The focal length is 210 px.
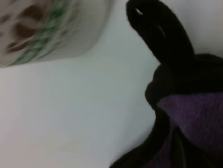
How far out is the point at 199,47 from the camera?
4.89 inches

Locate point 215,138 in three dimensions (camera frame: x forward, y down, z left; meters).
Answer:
(0.109, 0.027, -0.054)

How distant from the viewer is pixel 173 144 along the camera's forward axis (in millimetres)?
118

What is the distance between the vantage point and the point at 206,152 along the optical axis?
0.108 meters

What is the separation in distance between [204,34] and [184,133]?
0.057 metres

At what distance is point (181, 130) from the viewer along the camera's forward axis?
0.378 ft

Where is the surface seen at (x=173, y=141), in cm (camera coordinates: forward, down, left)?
(11.9, 3.1, -3.5)

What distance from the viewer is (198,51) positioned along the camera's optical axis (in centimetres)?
12.5

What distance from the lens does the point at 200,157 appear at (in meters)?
0.093

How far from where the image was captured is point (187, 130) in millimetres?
110

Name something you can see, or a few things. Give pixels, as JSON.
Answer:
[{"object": "rag", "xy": [198, 119]}, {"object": "cup", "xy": [52, 28]}]

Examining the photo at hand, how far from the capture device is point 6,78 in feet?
0.582
